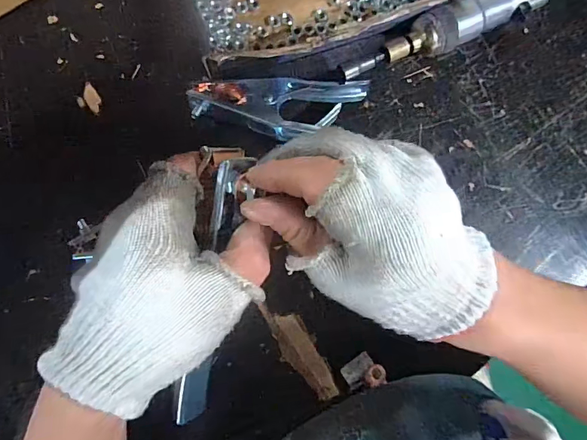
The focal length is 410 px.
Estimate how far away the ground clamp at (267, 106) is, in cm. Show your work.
Edge pixels: (186, 95), (366, 95)
True size ~ 16.6 cm
Size in pixels = 366 - 186 = 180 px
Distance = focal length * true size / size in pixels = 410 * 16.6 / 180 = 37.8 cm
